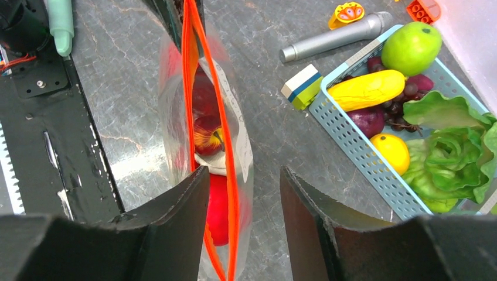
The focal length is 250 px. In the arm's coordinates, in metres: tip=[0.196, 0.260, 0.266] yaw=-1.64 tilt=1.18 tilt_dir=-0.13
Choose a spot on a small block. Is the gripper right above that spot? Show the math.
Small block: at (301, 87)
Spot straight below the gripper: (222, 197)
Error right in the picture: about 0.127 m
Error up in the picture: about 0.182 m
Picture right, in the arm's axes = (cos(yaw), sin(yaw)) = (cos(-1.64), sin(-1.64)) = (-0.069, -0.998)
Picture up, in the arm's axes = (-sin(yaw), cos(yaw)) = (0.998, -0.069)
Move = error right * picture right + error up * picture up = 0.127 * (-0.069, -0.998) + 0.182 * (0.998, -0.069) = (0.173, -0.139) m
Target = tip + move = (0.196, 0.260) + (0.173, -0.139) = (0.369, 0.121) m
Distance to move = sqrt(0.173^2 + (-0.139)^2) = 0.222 m
Lined up (within 0.02 m)? 0.222 >= 0.02, so no
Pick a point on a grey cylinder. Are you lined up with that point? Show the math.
Grey cylinder: at (334, 38)
Spot straight below the gripper: (222, 197)
Error right in the picture: about 0.197 m
Error up in the picture: about 0.289 m
Picture right, in the arm's axes = (cos(yaw), sin(yaw)) = (cos(-1.64), sin(-1.64)) = (-0.069, -0.998)
Picture up, in the arm's axes = (-sin(yaw), cos(yaw)) = (0.998, -0.069)
Move = error right * picture right + error up * picture up = 0.197 * (-0.069, -0.998) + 0.289 * (0.998, -0.069) = (0.275, -0.217) m
Target = tip + move = (0.196, 0.260) + (0.275, -0.217) = (0.471, 0.043) m
Distance to move = sqrt(0.275^2 + (-0.217)^2) = 0.350 m
Lined up (within 0.02 m)? 0.350 >= 0.02, so no
